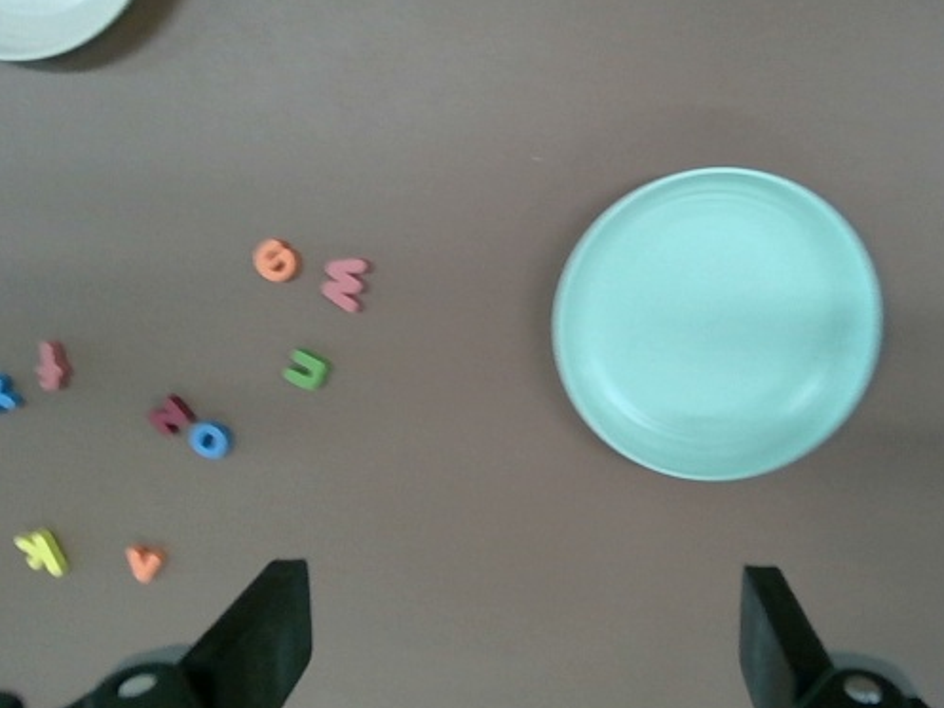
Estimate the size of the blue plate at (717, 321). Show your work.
Real span: about 20.1 cm
Edges: (553, 324), (880, 324)
Span in pixels = 880 - 553 = 327 px
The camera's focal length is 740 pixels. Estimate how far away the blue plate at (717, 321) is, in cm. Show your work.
Depth = focal length * real span / span in pixels = 740 * 20.1 / 327 = 45.5 cm
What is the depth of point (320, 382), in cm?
49.6
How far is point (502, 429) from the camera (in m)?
0.503
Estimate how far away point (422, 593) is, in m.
0.533
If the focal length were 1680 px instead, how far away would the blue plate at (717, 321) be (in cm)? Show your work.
Depth = focal length * real span / span in pixels = 1680 * 20.1 / 327 = 103.3 cm
